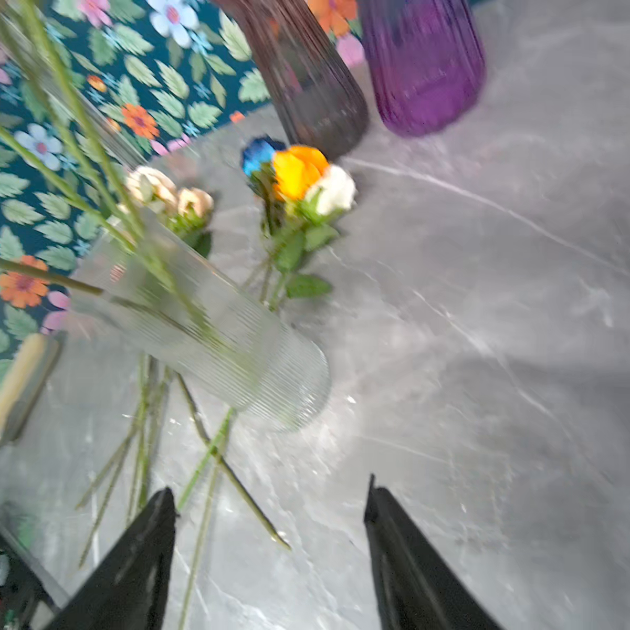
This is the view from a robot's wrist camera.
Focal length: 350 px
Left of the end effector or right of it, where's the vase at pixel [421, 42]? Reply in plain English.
In the photo, the vase at pixel [421, 42] is found to the right of the gripper.

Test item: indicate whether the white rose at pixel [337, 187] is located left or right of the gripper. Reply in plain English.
In this image, the white rose at pixel [337, 187] sits on the gripper's right.

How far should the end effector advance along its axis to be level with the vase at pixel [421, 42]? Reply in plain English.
To be level with the vase at pixel [421, 42], the gripper must still advance 31.4 centimetres.

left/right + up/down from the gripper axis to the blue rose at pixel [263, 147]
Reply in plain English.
Aligning the claw with the blue rose at pixel [263, 147] in the gripper frame takes 0.1 centimetres right and 5.2 centimetres up.

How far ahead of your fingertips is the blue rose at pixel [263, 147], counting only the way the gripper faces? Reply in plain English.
In the pointing direction, the distance still to close between the jaws and the blue rose at pixel [263, 147] is 42.5 centimetres.

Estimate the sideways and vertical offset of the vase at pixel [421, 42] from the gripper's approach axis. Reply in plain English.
The alignment correction needed for the vase at pixel [421, 42] in the gripper's own frame is 14.0 centimetres right and 14.1 centimetres up.

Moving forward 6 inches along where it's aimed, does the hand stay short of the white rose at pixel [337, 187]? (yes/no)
yes

